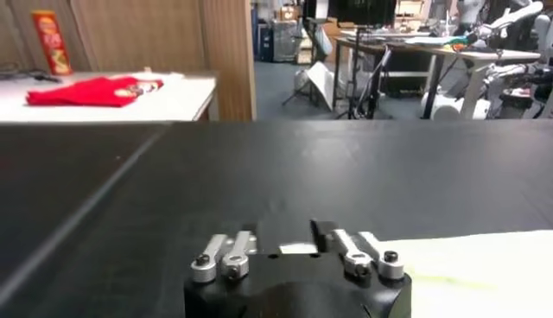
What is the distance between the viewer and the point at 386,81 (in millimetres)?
3826

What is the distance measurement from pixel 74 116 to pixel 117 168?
0.318 metres

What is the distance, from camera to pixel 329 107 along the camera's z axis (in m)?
3.248

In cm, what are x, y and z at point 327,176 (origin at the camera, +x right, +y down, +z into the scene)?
(6.8, 2.2, 38.5)

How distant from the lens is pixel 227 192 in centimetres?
35.2

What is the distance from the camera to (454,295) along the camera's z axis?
222mm

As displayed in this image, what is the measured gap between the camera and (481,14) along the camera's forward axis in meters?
2.347

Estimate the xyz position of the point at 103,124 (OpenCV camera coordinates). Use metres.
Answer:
(-0.349, -0.071, 0.566)

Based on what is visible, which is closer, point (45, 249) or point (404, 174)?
point (45, 249)

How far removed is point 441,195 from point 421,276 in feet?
0.472

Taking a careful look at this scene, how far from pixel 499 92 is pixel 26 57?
373.1cm

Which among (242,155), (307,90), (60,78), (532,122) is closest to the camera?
(242,155)

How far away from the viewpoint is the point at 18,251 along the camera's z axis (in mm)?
264

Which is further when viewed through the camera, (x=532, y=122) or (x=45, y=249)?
(x=532, y=122)

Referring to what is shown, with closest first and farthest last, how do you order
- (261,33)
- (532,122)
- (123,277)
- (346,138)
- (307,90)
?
1. (123,277)
2. (346,138)
3. (532,122)
4. (307,90)
5. (261,33)

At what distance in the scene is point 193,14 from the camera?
1212 mm

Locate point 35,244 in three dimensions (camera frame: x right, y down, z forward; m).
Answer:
(-0.234, 0.082, 0.273)

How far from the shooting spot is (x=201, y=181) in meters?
0.375

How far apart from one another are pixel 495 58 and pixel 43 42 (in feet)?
6.258

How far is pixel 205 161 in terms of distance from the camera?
1.394 feet

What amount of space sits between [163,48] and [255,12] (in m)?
6.853

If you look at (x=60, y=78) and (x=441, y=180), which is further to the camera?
(x=60, y=78)

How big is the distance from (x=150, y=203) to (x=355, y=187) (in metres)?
0.250
